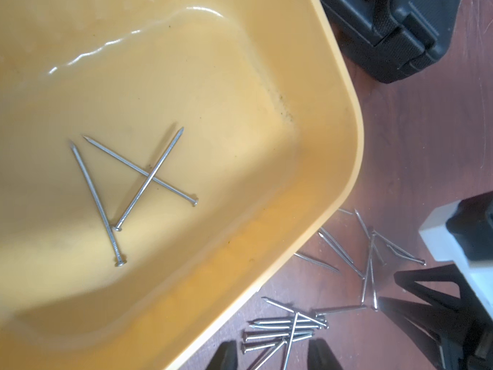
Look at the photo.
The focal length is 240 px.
| the nail near (117,252) horizontal side vs hand | left |
| lateral and vertical end effector move to the black case near (396,23) | right by 3.5 inches and up by 4.8 inches |
| the shallow yellow plastic storage box near (64,334) L/R of the fingertips | left |
